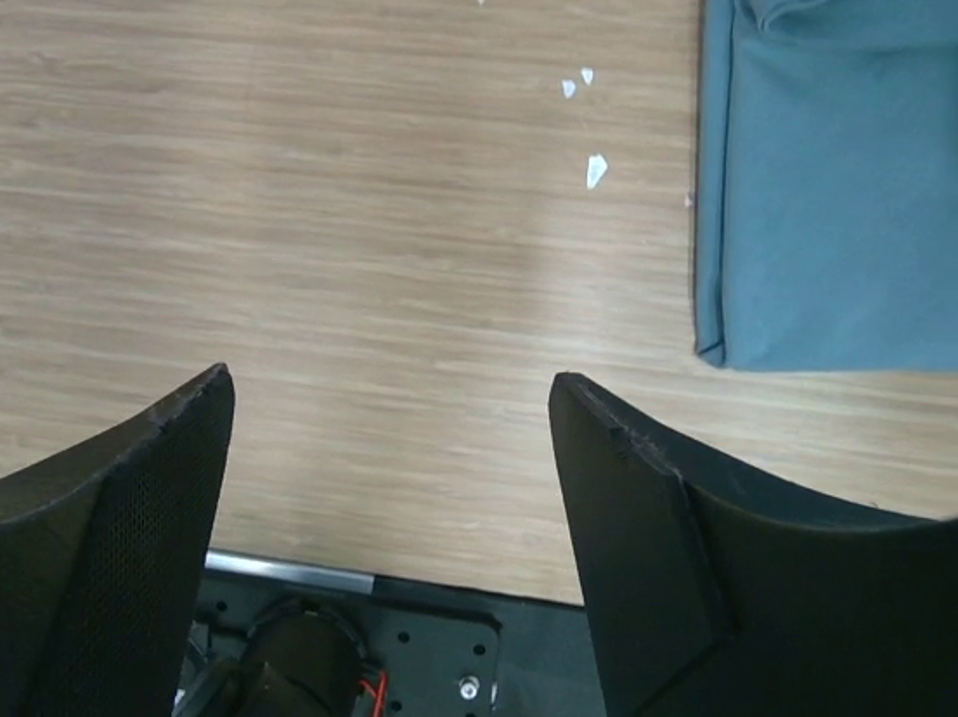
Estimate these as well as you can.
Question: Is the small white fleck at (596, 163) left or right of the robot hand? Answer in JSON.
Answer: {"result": "right"}

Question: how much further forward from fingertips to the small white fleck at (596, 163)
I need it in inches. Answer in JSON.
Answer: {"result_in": 7.1}

